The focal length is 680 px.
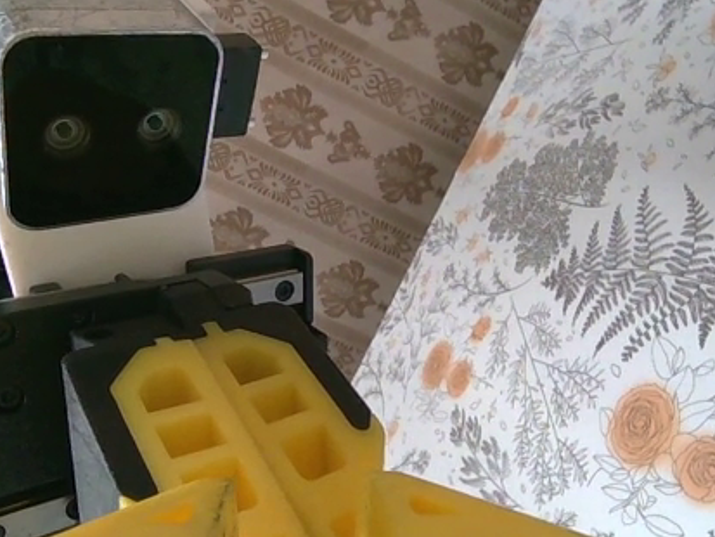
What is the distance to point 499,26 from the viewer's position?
0.730 meters

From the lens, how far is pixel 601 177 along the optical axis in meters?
0.444

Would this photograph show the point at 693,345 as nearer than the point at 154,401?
No

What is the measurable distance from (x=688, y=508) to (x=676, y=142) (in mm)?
201

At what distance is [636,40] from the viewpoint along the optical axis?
0.473 m

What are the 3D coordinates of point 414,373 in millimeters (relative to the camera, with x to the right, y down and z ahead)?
(46, 85, 564)

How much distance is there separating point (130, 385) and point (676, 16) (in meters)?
0.441

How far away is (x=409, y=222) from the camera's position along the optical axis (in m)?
0.753

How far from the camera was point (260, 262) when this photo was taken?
0.180m

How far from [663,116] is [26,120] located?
15.14 inches

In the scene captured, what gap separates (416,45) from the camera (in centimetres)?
71.4

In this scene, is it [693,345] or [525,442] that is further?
[525,442]

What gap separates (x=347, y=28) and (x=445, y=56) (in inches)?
4.36

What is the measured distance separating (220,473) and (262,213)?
2.009ft

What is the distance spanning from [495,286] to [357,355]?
29.7 cm

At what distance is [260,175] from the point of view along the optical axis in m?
0.705

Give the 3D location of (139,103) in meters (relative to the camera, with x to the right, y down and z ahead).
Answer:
(-0.043, -0.032, 0.128)

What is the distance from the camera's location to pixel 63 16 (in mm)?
114

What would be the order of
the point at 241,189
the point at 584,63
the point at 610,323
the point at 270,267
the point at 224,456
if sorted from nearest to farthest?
the point at 224,456, the point at 270,267, the point at 610,323, the point at 584,63, the point at 241,189

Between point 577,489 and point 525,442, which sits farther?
point 525,442

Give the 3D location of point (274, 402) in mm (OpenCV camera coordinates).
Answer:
(-16, 26, 130)

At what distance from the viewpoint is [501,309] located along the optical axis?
19.14 inches

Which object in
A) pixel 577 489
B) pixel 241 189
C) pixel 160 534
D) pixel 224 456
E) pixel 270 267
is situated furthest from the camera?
pixel 241 189
